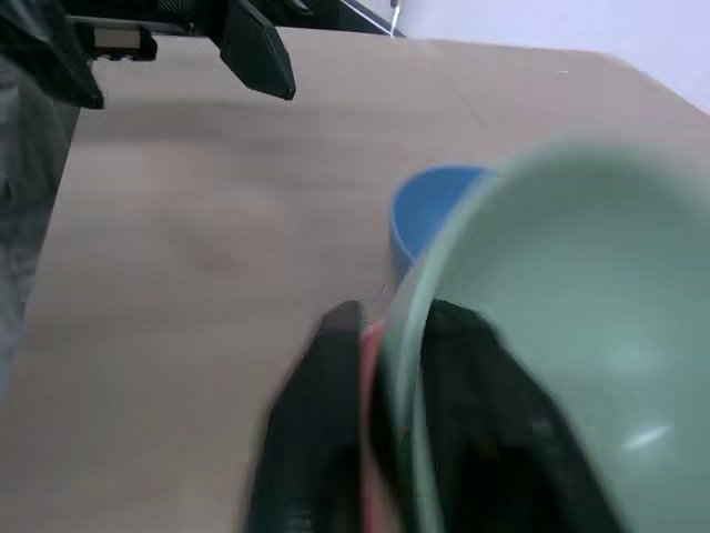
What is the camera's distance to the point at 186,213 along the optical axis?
0.312 meters

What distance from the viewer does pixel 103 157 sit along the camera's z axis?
13.39 inches

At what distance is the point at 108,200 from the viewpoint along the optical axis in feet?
1.019

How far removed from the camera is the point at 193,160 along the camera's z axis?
35.0 cm

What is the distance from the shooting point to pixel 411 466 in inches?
2.54

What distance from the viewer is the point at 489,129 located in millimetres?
482

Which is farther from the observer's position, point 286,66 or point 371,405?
point 286,66

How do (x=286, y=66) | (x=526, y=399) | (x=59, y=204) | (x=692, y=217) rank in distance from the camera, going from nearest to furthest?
(x=526, y=399), (x=692, y=217), (x=286, y=66), (x=59, y=204)

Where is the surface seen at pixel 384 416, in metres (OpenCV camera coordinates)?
(0.006, 0.024, 0.069)

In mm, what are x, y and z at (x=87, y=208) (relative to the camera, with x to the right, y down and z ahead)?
(-183, -40, 303)

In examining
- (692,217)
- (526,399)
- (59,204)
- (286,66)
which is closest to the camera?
(526,399)

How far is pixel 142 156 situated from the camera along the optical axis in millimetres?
347

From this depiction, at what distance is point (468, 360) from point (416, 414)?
1.2 cm

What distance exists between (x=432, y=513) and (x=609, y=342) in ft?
0.326

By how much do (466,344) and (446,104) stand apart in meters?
0.490

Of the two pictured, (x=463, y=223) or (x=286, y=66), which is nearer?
(x=463, y=223)

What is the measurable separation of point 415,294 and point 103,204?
302 mm

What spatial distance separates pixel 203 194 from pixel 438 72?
0.387 metres

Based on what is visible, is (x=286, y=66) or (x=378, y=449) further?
(x=286, y=66)

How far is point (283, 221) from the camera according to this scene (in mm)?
321

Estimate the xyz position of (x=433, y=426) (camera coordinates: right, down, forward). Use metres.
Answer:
(0.012, 0.023, 0.062)

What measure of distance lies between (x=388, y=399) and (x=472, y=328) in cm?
1.8

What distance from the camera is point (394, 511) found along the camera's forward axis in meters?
0.063
